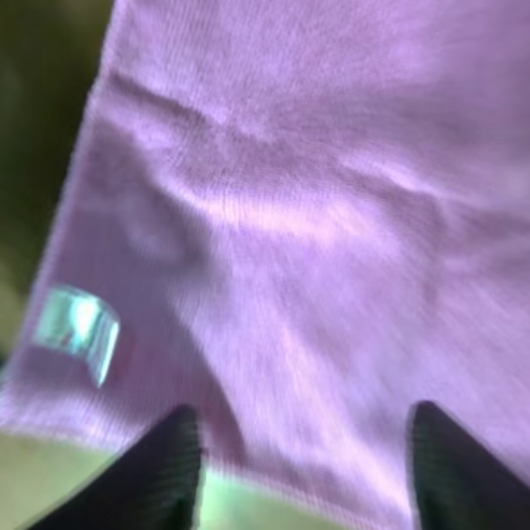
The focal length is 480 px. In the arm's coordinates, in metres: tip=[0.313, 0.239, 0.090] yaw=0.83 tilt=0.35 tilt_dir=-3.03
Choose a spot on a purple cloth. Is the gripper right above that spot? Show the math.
Purple cloth: pixel (418, 199)
Where the gripper would land: (365, 303)
Offset right in the picture ≈ 0.018 m
Offset up in the picture ≈ 0.041 m
Picture right, in the arm's axes = (cos(yaw), sin(yaw)) = (cos(0.83), sin(0.83)) = (0.675, 0.738)
Picture up, in the arm's axes = (-sin(yaw), cos(yaw)) = (-0.738, 0.675)
Move = offset right * picture right + offset up * picture up = 0.018 * (0.675, 0.738) + 0.041 * (-0.738, 0.675) = (-0.018, 0.041) m
New position = tip + move = (0.313, 0.239) + (-0.018, 0.041) = (0.295, 0.280) m
Distance to move = sqrt((-0.018)^2 + 0.041^2) = 0.045 m
Lined up (within 0.02 m)? 0.045 >= 0.02, so no
